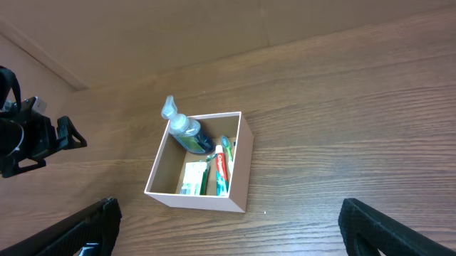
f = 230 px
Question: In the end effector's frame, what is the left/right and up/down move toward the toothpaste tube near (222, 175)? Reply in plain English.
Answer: To center the toothpaste tube near (222, 175) on the tool axis, the gripper moves 0.010 m to the left and 0.246 m down.

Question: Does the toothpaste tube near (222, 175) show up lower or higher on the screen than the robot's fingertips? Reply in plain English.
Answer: The toothpaste tube near (222, 175) is higher in the image.

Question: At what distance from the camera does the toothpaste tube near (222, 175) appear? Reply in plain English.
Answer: The camera sees the toothpaste tube near (222, 175) at a depth of 0.524 m.

